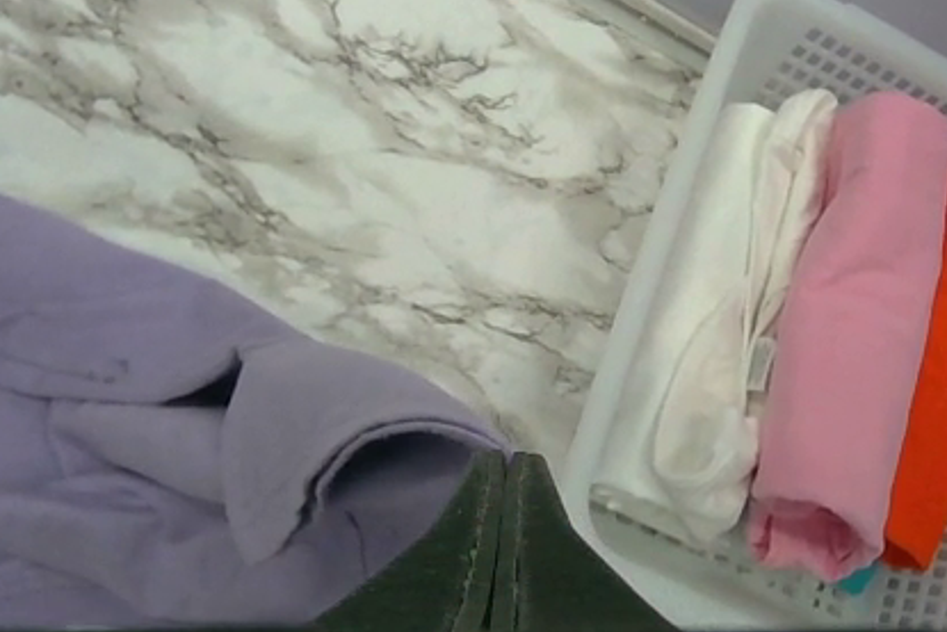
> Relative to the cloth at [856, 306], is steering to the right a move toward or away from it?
Toward.
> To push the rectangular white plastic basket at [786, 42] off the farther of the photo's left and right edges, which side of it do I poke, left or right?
Right.
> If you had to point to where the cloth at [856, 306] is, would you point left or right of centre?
Right.
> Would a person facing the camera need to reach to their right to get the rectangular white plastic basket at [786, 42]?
No.
